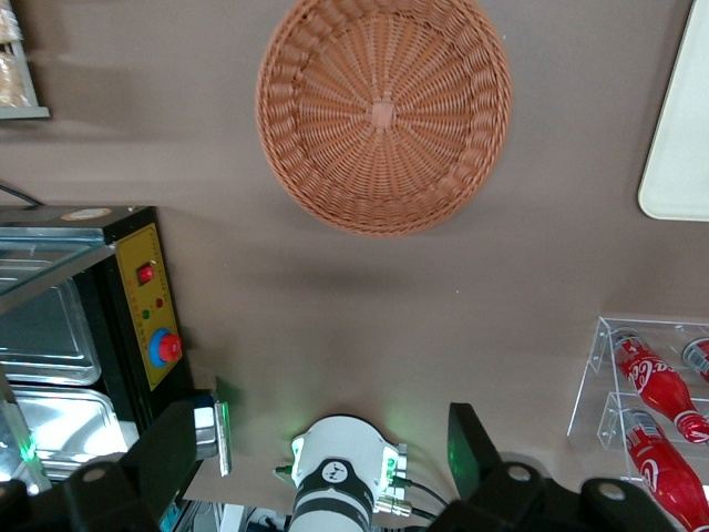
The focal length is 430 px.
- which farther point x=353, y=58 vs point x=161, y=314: Point x=161, y=314
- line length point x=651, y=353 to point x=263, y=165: 22.6 inches
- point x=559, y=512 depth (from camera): 3.8 inches
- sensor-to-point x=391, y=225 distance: 21.4 inches
